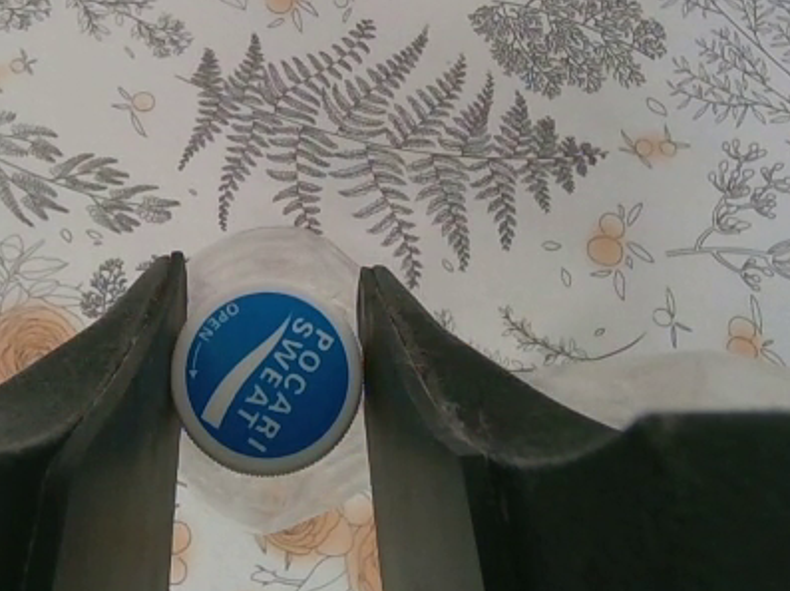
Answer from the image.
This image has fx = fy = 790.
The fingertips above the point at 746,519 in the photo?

Yes

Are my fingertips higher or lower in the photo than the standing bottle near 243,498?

Higher

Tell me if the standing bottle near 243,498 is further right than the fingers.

No

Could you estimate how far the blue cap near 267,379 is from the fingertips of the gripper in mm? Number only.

34

